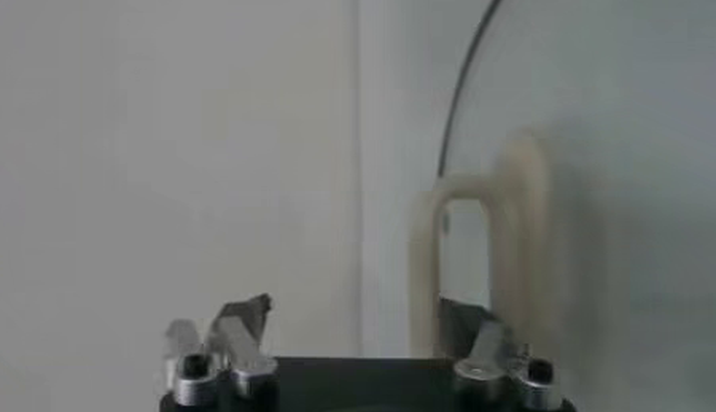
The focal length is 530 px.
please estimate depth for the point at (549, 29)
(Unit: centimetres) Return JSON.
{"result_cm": 22.7}
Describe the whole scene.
A dark gripper with silvery fingers sits at the bottom of the view. A plain pale surface fills the left side, while a cream loop-shaped handle and a thin dark curved line are on the right. The image is slightly blurry and dimly lit.
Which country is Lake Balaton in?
Lake Balaton is in Hungary.
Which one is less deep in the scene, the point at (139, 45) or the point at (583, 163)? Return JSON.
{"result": "point at (583, 163)"}
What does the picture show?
A robot gripper with two metal fingers faces pale surfaces and a cream-colored, loop-shaped handle.
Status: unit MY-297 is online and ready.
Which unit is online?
Unit MY-297 is online.
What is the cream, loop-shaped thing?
It looks like a handle.
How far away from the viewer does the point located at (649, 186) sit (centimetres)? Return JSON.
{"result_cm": 18.1}
